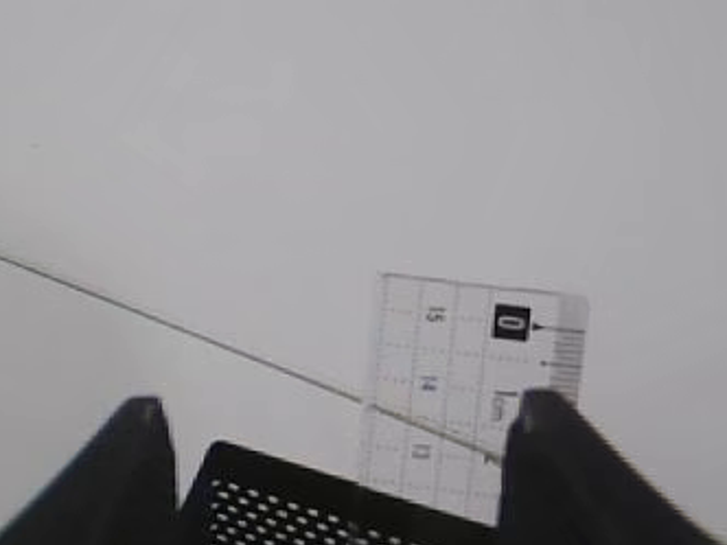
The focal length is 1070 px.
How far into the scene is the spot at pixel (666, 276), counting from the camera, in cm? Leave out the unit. 36.4
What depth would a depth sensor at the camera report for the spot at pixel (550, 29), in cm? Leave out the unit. 47.9
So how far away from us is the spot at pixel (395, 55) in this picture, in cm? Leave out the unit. 45.3
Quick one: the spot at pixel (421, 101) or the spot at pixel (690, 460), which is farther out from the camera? spot at pixel (421, 101)
